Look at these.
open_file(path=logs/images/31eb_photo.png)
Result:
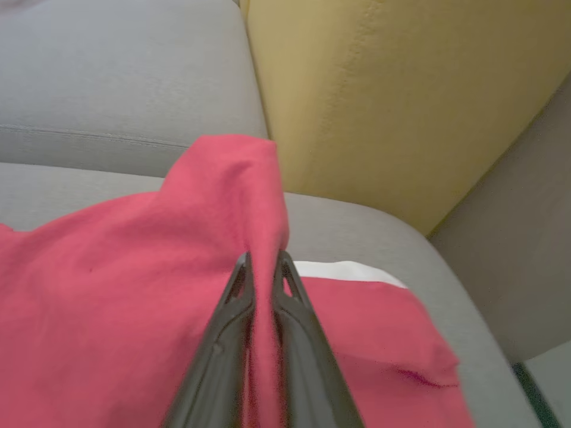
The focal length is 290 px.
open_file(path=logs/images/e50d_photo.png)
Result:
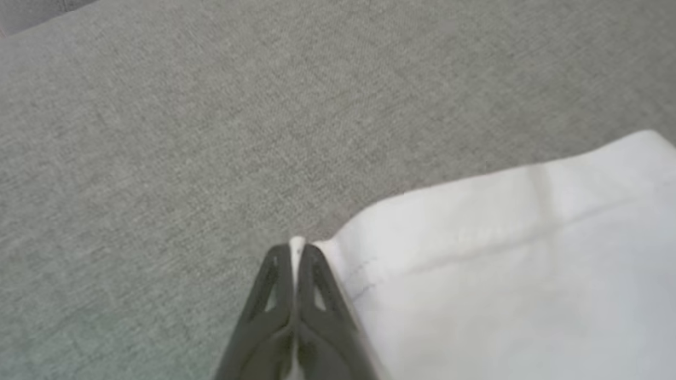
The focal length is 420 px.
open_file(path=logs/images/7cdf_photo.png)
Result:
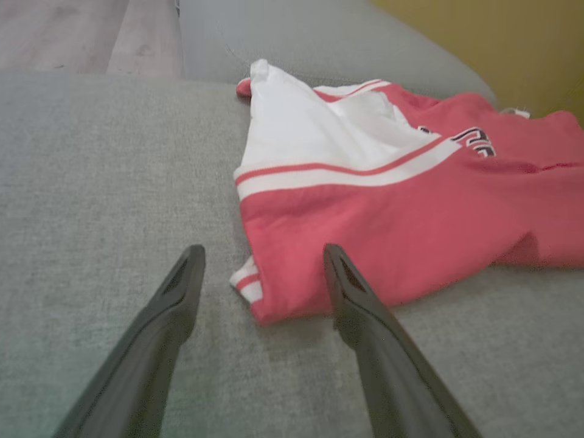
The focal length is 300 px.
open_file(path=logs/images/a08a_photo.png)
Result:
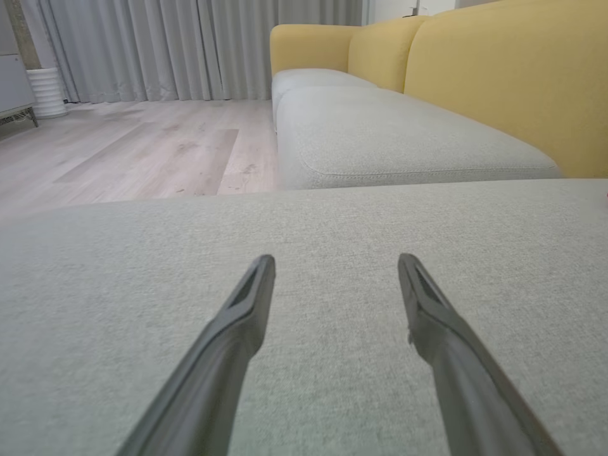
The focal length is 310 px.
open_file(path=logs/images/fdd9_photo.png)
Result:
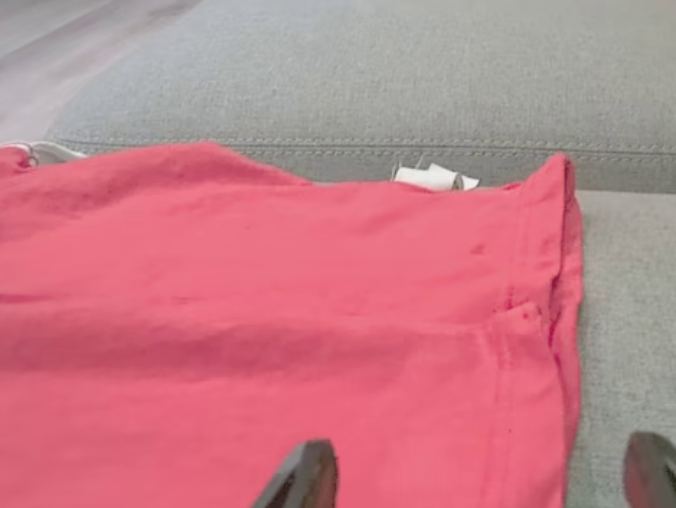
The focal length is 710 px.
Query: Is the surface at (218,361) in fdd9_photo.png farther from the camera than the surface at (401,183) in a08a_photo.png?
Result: No.
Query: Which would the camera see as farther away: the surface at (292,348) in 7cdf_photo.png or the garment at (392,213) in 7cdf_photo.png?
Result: The garment at (392,213) in 7cdf_photo.png.
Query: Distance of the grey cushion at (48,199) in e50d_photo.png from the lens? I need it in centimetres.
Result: 11.1 centimetres.
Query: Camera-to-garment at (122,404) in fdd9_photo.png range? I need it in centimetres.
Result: 18.7 centimetres.
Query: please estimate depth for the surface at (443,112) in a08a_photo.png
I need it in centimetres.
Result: 87.2 centimetres.
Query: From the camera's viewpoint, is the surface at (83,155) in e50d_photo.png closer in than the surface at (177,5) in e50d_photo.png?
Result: Yes.
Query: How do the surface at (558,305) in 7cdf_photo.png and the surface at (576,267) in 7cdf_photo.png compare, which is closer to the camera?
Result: The surface at (558,305) in 7cdf_photo.png.
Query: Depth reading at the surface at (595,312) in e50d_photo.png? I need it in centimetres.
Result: 11.7 centimetres.
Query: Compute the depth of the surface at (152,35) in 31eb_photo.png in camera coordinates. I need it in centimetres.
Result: 60.7 centimetres.
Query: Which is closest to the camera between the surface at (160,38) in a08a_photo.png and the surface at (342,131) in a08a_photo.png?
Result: The surface at (342,131) in a08a_photo.png.
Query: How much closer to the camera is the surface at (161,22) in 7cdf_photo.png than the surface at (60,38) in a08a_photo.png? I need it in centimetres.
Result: 155.6 centimetres.
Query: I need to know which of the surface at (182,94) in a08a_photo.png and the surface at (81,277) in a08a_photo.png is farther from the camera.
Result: The surface at (182,94) in a08a_photo.png.
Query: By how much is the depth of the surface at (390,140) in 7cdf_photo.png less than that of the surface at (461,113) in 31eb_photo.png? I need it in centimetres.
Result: 18.3 centimetres.
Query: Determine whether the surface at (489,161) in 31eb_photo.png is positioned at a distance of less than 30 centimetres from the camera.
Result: No.
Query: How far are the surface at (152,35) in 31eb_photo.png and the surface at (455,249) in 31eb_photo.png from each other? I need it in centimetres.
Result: 71.1 centimetres.
